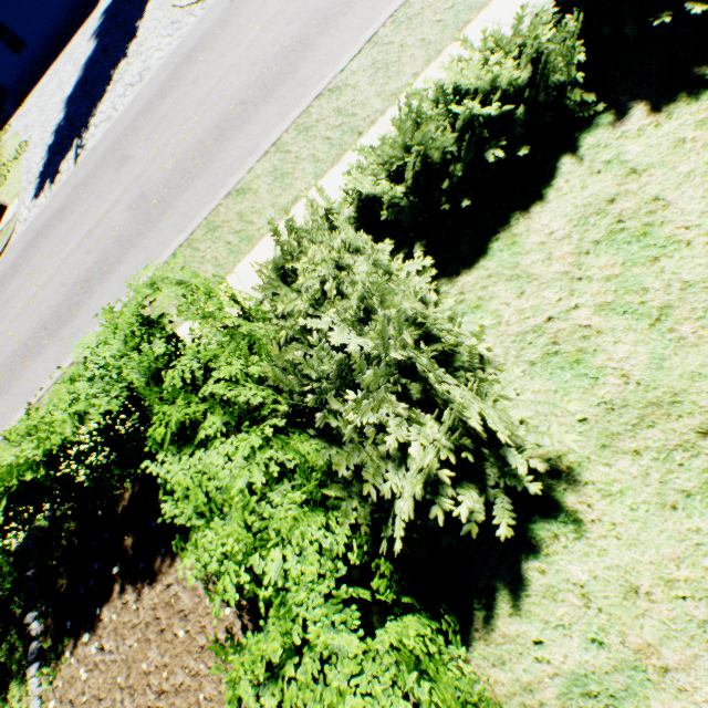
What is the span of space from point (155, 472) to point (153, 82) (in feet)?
47.5

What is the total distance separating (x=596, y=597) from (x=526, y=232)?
3.75 m

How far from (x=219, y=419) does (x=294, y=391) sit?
0.89 meters

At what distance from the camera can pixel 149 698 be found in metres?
4.62

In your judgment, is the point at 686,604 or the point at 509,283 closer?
the point at 686,604

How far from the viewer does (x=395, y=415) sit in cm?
315

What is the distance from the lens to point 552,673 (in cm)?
296

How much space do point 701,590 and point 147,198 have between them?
12.1 meters

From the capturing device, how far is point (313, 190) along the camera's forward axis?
6.22m

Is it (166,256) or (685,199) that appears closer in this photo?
(685,199)

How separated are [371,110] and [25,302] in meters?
11.9

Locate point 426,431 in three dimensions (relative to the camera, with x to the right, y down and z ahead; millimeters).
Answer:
(576, 620, 2816)

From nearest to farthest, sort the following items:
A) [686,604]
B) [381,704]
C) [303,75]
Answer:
1. [381,704]
2. [686,604]
3. [303,75]

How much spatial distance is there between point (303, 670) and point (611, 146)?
588 cm

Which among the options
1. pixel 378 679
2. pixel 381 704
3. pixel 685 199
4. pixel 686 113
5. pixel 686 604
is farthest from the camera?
pixel 686 113

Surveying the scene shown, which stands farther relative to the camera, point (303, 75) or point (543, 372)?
point (303, 75)

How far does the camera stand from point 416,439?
3113 millimetres

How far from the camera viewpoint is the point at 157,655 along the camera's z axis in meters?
4.77

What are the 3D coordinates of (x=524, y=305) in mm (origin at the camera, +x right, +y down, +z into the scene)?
(1939, -546, 4016)

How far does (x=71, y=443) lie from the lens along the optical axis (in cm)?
458

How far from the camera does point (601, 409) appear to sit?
3379 millimetres

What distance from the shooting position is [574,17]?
3861mm

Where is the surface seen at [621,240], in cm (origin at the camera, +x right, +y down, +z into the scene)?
(285, -121, 377)
